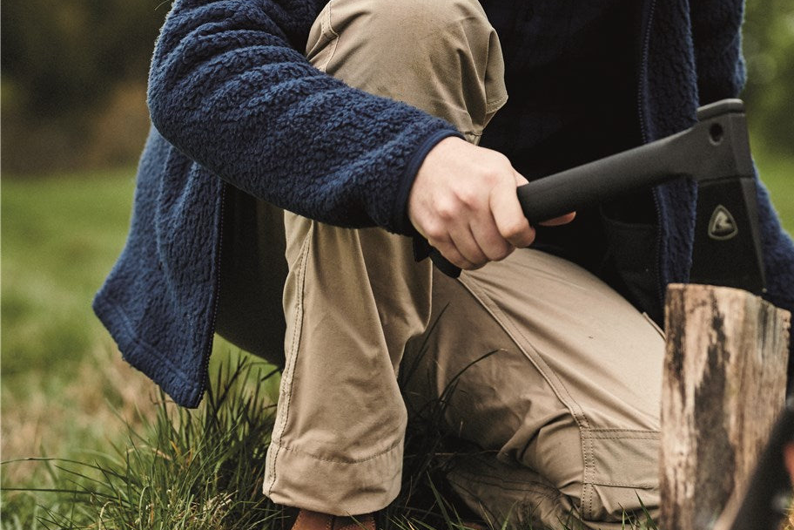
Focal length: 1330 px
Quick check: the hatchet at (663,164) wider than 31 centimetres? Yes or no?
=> no
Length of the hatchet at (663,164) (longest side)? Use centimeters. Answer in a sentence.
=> The estimate for the length of the hatchet at (663,164) is 24.9 centimetres.
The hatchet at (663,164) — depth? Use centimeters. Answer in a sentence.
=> The estimated depth of the hatchet at (663,164) from the camera is 101.9 centimetres.
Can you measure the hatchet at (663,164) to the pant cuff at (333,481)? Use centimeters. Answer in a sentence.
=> Taking depth into account, the hatchet at (663,164) and the pant cuff at (333,481) are 42.7 centimetres apart.
